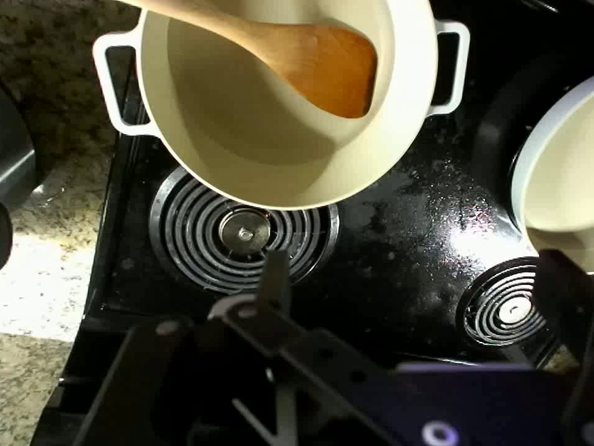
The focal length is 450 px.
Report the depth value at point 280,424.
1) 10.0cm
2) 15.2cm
1) 10.0cm
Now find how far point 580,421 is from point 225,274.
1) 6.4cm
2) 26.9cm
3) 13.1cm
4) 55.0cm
4) 55.0cm
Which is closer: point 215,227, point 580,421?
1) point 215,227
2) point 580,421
2) point 580,421
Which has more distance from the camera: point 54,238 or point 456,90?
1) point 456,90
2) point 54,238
2) point 54,238
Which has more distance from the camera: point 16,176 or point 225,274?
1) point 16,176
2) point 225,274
2) point 225,274
